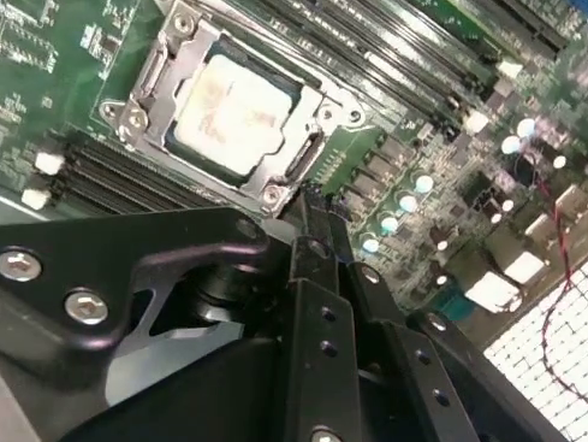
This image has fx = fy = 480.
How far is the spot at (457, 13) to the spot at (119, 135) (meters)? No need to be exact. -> roughly 0.15 meters
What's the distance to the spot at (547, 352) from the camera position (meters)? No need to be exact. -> roughly 0.21 meters
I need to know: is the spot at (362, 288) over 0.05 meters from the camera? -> yes
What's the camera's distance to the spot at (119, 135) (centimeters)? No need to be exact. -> roughly 21 centimeters
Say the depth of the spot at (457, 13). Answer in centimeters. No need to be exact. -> roughly 19 centimeters
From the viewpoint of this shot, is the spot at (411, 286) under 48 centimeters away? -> yes
